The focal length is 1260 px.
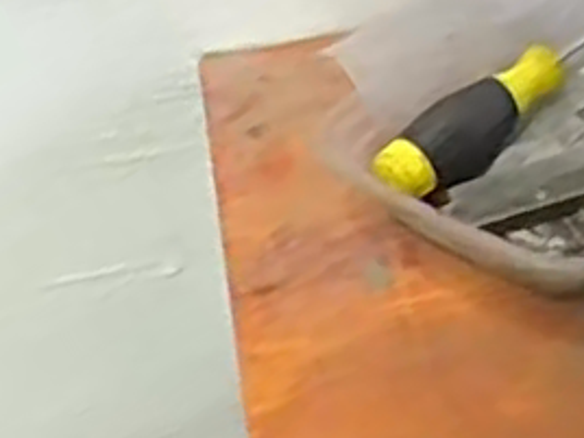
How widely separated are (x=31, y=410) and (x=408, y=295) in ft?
1.270

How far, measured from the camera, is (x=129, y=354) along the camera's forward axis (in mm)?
764

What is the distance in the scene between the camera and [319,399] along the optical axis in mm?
427

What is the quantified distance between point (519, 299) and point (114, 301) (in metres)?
0.344

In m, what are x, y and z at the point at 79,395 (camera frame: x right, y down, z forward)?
(-0.126, 0.106, 0.780)

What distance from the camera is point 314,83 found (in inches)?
22.90

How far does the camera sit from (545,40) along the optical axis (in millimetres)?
532

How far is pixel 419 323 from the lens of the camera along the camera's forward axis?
17.65 inches

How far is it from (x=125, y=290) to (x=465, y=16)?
0.968 feet

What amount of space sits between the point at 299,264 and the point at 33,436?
14.60 inches

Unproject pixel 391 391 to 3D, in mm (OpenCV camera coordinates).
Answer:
(34, 58, 425)

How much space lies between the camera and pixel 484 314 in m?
0.445

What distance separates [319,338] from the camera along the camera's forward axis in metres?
0.450

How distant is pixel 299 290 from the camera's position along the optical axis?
1.546ft

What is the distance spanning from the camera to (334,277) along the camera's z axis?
18.70 inches

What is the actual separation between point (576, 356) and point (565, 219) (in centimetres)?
5.5

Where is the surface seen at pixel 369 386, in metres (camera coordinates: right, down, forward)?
(0.027, 0.057, 0.429)
